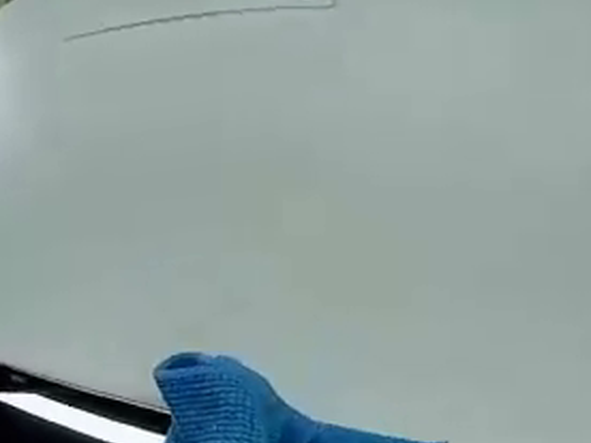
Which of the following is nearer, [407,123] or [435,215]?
[435,215]

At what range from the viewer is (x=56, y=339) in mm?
166

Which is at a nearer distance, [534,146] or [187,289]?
[187,289]

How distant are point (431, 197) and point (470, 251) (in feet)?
0.109

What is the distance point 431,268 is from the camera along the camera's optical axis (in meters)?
0.174

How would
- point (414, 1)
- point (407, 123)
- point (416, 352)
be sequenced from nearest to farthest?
point (416, 352)
point (407, 123)
point (414, 1)

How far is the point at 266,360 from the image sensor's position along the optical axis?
15.3 cm

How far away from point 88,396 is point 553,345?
0.176m

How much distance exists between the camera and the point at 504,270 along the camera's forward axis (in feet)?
0.561

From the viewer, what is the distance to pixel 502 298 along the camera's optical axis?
16.2cm

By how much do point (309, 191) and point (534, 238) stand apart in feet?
0.347

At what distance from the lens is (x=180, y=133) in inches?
10.10

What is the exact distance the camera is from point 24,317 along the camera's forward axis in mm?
177

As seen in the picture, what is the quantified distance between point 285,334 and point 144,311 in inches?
2.35

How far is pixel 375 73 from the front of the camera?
28.1 cm

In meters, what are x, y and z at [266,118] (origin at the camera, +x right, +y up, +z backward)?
(-0.015, 0.060, -0.256)

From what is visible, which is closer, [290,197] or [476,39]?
[290,197]

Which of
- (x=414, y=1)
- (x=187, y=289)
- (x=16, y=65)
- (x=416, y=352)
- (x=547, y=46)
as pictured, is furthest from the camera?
(x=16, y=65)

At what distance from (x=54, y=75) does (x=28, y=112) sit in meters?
0.062

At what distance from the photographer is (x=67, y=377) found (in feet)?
0.501

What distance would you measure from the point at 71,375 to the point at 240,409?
9.4 centimetres

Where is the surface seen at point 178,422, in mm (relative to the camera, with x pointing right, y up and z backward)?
(-28, -49, -100)

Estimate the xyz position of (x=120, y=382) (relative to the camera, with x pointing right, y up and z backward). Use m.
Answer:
(-0.064, -0.059, -0.150)
